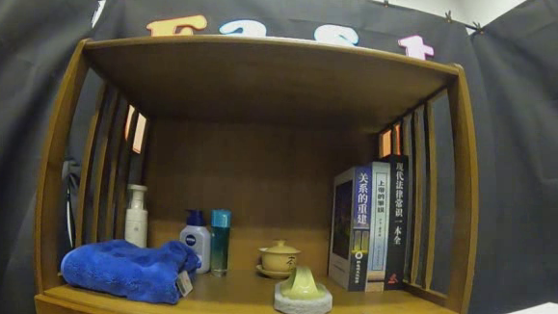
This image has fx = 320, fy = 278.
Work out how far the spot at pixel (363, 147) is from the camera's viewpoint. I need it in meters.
0.748 m
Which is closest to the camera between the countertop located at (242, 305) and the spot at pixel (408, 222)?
the countertop located at (242, 305)
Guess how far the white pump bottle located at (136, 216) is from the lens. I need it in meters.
0.581 m
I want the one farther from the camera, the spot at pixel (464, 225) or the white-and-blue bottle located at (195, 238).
the white-and-blue bottle located at (195, 238)
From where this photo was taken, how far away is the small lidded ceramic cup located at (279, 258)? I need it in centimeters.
58.4 cm
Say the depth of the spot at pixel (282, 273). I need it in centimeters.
57.9 cm
